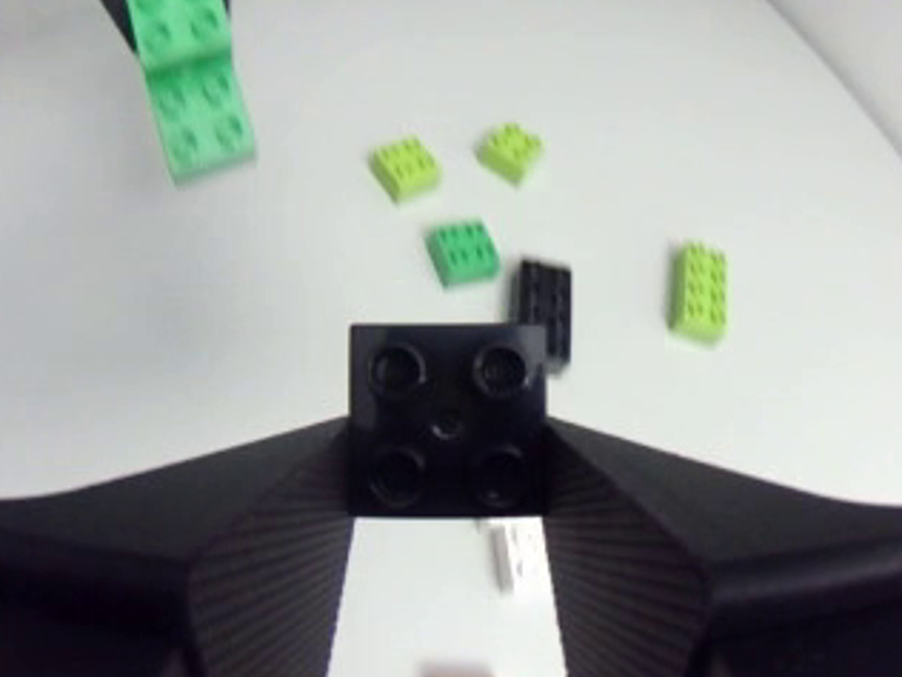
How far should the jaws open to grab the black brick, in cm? 3.1
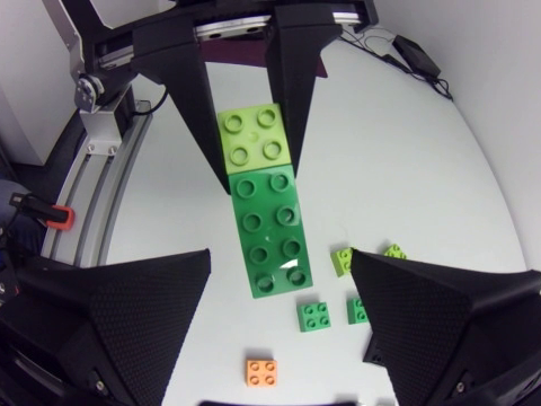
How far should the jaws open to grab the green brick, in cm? 3.0
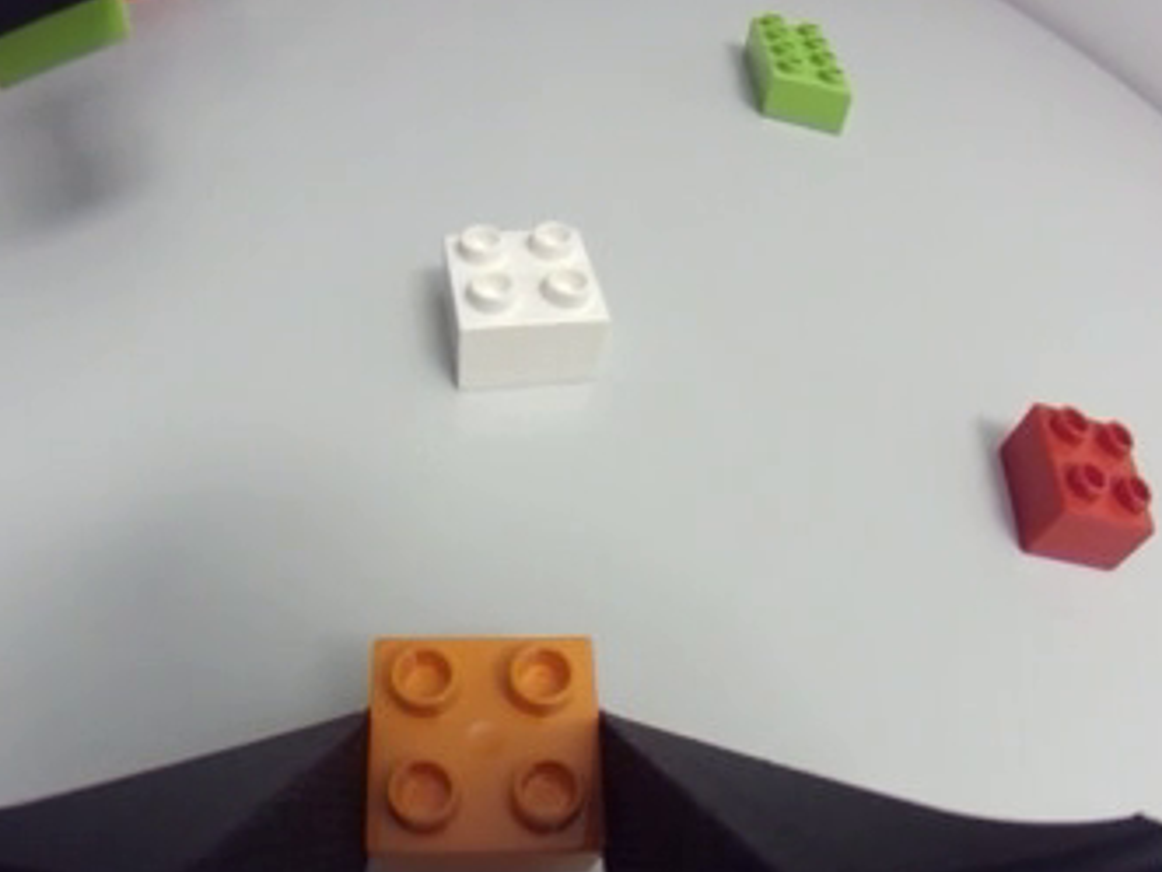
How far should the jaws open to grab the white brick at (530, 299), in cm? 3.3
